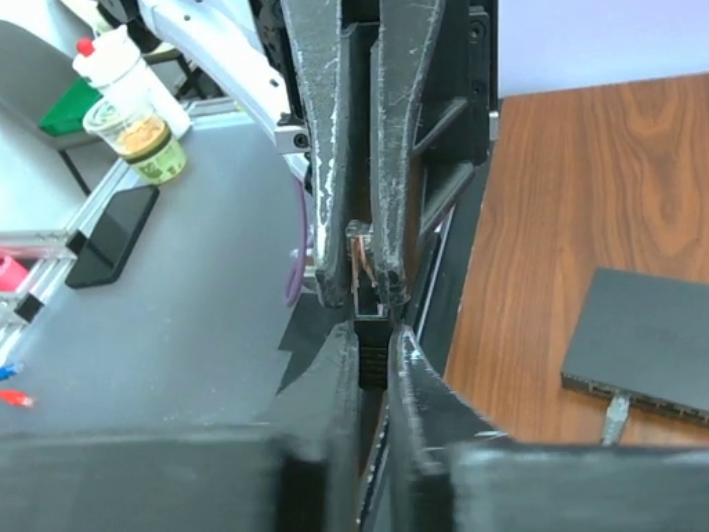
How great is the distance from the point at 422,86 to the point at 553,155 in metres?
0.475

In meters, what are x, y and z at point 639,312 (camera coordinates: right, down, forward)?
(0.207, 0.034, 0.385)

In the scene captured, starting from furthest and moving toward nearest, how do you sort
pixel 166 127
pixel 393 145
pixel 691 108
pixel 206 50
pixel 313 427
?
1. pixel 166 127
2. pixel 691 108
3. pixel 206 50
4. pixel 393 145
5. pixel 313 427

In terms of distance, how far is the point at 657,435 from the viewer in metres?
0.351

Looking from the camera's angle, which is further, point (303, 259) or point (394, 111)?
point (303, 259)

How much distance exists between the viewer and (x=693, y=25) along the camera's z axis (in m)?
0.545

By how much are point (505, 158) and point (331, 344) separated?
1.651 feet

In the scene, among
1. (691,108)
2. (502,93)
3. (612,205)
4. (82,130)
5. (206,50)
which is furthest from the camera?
(82,130)

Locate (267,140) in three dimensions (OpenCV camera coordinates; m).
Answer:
(-0.122, -0.177, 0.773)

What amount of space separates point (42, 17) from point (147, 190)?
2004 mm

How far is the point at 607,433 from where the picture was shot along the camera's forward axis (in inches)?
13.86

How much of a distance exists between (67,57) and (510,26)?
2.252m

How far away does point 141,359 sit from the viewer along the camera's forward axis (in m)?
0.578

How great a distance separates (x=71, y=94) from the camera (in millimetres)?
2216

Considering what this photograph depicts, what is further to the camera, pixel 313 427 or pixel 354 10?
pixel 354 10

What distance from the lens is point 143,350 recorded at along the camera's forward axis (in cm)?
58.7

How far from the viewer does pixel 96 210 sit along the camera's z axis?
0.805 metres

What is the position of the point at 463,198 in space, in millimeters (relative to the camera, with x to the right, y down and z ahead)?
(114, -71, 566)

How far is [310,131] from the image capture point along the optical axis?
131mm

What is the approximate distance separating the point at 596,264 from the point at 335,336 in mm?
384

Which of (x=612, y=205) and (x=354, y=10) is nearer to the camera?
(x=354, y=10)

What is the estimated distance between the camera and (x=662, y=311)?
37.9 cm
